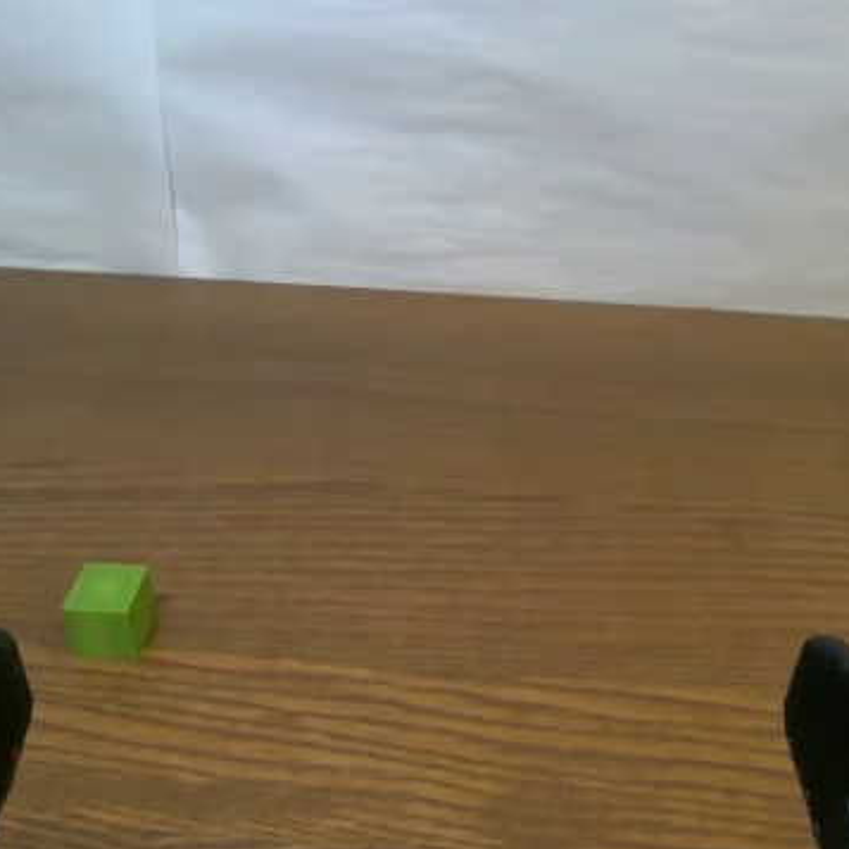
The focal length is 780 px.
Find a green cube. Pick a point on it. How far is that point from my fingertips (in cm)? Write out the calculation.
Where the fingertips would meet: at (405, 676), depth ≈ 9.9 cm
Green cube: at (108, 605), depth ≈ 30.4 cm
Ahead = object depth − fingertip depth = 30.4 − 9.9 = 20.5 cm
Right of the fingertips ≈ -11.5 cm
Down from the fingertips ≈ 3.5 cm
Distance = √(ahead² + right² + down²) = √(20.5² + (-11.5)² + 3.5²) = 23.8 cm
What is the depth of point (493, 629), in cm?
33.5
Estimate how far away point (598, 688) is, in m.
0.310
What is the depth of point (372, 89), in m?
0.566
